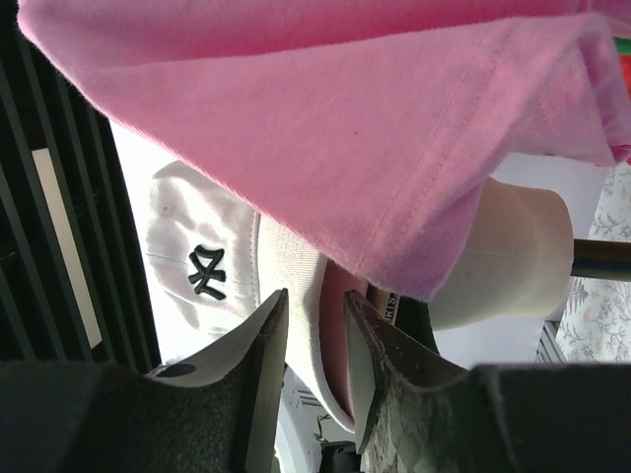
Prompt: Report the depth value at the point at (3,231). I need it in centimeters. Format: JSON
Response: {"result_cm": 181}

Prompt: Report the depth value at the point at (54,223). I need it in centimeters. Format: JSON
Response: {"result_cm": 205}

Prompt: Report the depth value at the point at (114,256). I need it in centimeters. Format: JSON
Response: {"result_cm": 258}

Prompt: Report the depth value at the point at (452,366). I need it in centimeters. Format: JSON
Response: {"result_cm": 7}

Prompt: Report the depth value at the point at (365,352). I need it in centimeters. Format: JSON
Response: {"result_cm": 9}

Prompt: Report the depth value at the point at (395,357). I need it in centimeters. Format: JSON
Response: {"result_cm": 8}

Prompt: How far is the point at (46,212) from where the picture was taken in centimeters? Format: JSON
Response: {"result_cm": 198}

